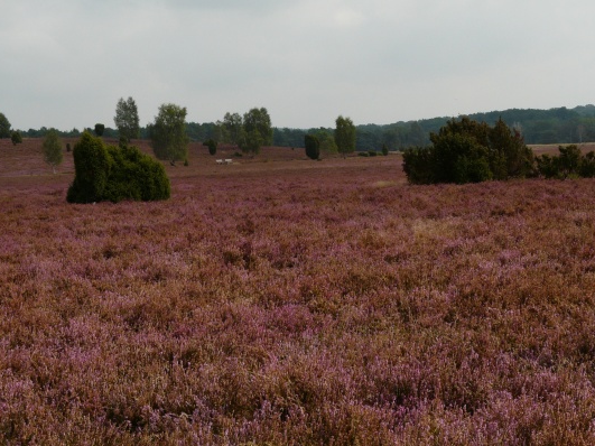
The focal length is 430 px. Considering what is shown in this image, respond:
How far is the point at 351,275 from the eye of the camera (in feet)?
21.7

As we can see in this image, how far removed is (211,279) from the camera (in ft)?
21.9

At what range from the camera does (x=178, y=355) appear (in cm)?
399

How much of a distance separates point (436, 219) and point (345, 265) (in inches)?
244

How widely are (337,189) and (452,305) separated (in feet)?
61.6

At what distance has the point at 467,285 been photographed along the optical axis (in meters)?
5.90

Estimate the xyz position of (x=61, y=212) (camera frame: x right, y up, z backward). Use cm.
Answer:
(-895, 40, -1669)

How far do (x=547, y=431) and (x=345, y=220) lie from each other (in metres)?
10.3

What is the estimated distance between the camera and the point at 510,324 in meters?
4.53

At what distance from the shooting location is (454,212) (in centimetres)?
1344

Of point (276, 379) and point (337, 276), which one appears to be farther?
point (337, 276)

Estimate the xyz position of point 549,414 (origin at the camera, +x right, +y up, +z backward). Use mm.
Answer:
(1674, -1269, -2834)

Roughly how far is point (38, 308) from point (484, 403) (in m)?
5.09

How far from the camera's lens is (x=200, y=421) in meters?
2.91

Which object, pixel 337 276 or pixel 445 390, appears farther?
pixel 337 276

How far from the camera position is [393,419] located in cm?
284

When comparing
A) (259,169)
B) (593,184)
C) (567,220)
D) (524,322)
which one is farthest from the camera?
(259,169)

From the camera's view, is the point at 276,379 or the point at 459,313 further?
the point at 459,313

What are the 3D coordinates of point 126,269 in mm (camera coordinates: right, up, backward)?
(-2975, -809, -7620)

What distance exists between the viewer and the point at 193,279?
684 centimetres

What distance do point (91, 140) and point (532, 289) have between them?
805 inches

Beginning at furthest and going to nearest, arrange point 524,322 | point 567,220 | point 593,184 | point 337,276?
point 593,184 > point 567,220 > point 337,276 > point 524,322

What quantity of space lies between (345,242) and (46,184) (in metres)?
41.9
